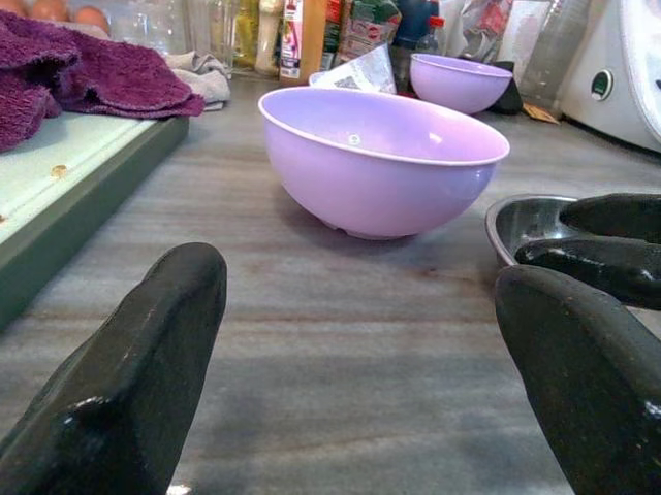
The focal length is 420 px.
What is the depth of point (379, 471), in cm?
13.0
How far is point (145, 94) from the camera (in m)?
0.31
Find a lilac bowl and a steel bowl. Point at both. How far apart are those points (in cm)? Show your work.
Lilac bowl: at (384, 165), depth ≈ 17.7 cm
Steel bowl: at (522, 219), depth ≈ 24.7 cm
Difference across the image ≈ 9.2 cm
Depth difference = 24.7 - 17.7 = 7.0 cm
Total distance = √(difference across the image² + depth difference²) = √(9.2² + 7.0²) = 11.6 cm
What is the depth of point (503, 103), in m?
0.60
